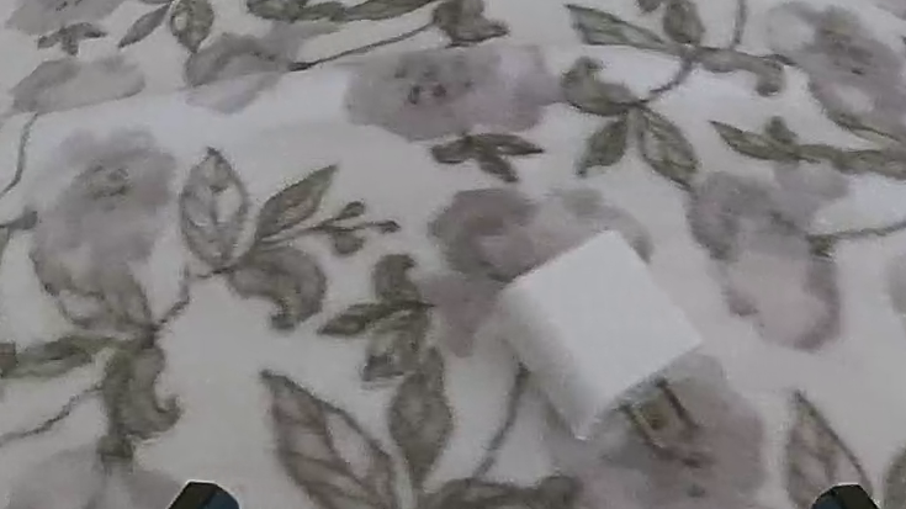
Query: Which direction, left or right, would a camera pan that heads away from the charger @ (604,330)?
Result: left
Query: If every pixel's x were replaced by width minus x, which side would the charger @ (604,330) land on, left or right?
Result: left
